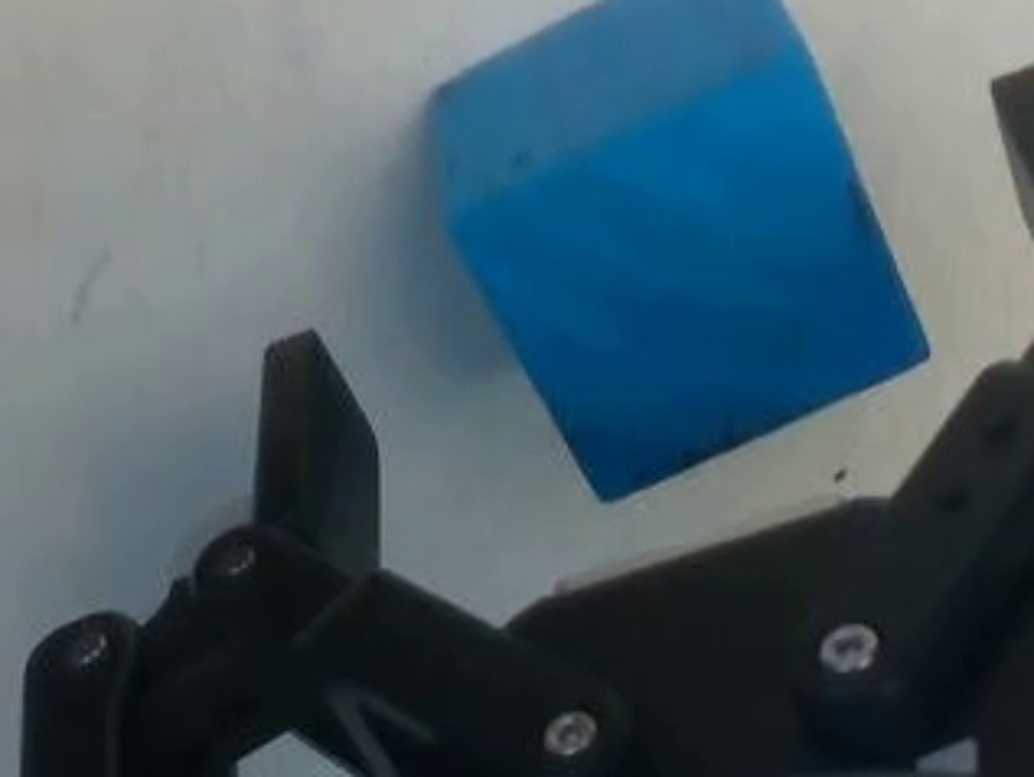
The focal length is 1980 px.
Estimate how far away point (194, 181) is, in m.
0.296
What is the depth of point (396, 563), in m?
0.334
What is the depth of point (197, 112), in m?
0.290
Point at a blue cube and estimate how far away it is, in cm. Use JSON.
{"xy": [660, 220], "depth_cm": 24.7}
